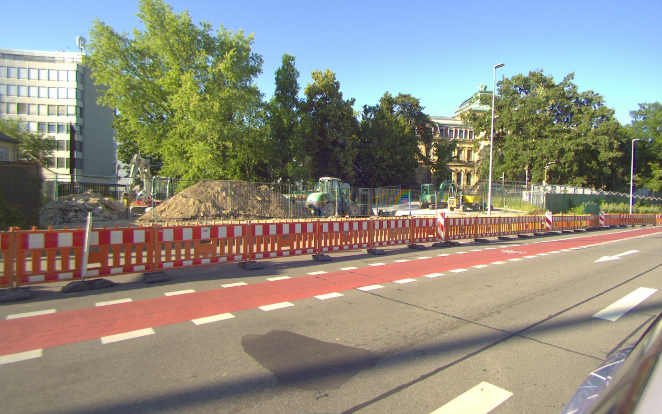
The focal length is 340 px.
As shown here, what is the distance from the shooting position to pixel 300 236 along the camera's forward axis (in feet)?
44.5

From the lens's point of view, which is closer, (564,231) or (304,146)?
(564,231)

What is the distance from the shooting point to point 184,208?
16.9 m

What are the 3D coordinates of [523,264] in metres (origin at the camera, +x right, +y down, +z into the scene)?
(5.08, 1.52, 8.83)

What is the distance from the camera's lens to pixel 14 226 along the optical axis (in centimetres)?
1002

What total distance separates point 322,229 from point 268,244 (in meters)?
2.50

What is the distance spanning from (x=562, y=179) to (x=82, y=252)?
60.3 meters

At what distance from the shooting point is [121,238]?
22.4 feet

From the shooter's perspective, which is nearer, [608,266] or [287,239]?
[608,266]

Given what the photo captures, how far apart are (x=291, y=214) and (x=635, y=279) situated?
1524 centimetres

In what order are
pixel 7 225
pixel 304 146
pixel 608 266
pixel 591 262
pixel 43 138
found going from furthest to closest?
pixel 43 138 → pixel 304 146 → pixel 7 225 → pixel 591 262 → pixel 608 266

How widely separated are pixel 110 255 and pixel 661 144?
8592cm

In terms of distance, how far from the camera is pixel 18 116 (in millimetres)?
56219

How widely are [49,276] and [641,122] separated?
8936 cm

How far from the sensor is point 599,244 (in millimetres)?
13515

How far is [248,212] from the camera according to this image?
1813cm

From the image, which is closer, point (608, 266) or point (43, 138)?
point (608, 266)

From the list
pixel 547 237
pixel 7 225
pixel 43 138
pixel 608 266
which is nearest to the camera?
pixel 608 266

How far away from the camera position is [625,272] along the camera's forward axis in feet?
25.7

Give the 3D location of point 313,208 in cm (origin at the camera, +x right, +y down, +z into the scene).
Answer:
(-88, 35, 2388)

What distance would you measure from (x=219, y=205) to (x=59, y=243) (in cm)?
1178

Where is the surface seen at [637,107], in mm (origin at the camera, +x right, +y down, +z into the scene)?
(62273, -18374, 68582)

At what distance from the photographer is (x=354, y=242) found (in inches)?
495
